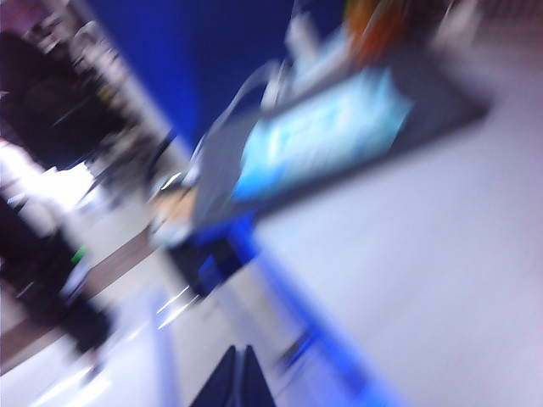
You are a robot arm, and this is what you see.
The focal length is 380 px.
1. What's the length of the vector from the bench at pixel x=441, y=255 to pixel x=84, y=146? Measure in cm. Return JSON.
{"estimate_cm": 253.8}
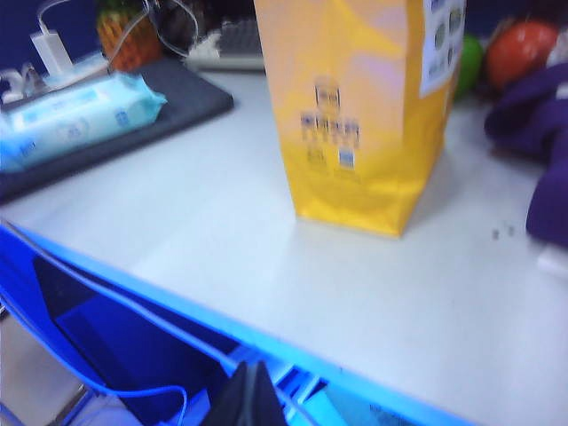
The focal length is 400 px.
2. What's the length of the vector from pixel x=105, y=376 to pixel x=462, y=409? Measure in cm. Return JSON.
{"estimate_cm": 78.6}
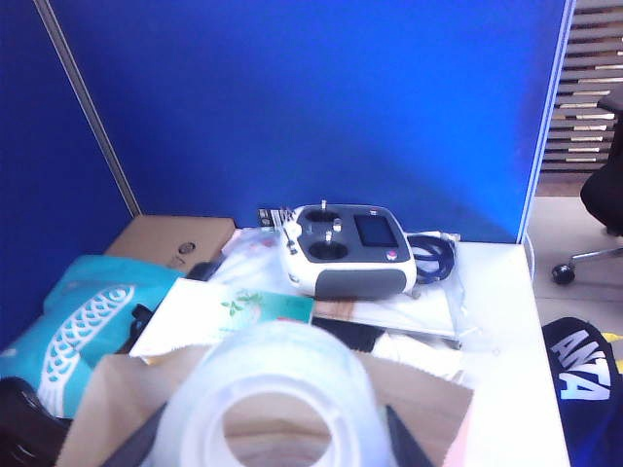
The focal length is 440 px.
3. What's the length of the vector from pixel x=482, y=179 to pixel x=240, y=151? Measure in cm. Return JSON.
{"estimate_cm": 32.6}
